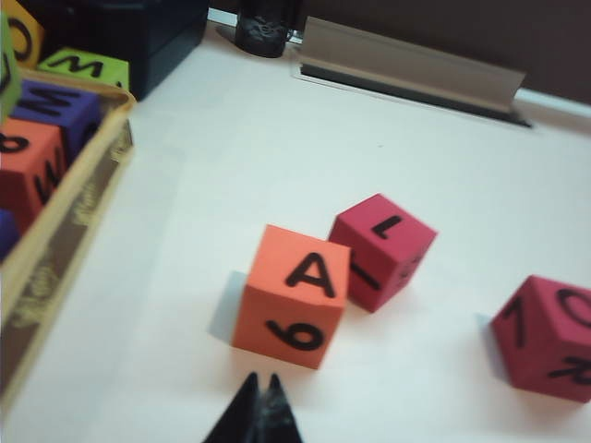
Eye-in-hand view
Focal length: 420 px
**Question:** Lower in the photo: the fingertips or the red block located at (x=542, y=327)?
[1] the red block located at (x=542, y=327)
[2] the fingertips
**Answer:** 2

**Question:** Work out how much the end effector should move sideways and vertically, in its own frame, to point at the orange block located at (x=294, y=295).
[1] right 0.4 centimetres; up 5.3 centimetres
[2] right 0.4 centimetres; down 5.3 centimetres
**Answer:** 2

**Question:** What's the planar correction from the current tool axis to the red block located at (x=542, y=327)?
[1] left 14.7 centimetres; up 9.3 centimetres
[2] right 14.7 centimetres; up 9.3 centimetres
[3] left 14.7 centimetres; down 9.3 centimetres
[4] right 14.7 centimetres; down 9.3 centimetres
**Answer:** 4

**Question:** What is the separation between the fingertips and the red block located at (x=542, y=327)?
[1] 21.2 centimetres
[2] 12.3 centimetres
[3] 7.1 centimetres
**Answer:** 1

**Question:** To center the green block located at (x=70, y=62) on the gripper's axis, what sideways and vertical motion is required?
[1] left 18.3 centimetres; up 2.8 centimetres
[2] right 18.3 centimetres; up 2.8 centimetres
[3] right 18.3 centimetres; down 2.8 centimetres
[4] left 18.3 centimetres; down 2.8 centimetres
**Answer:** 1

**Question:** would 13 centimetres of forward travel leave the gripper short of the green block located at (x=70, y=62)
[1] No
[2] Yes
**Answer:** 2

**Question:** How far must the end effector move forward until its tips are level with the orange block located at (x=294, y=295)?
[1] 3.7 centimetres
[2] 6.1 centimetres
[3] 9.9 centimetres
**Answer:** 3

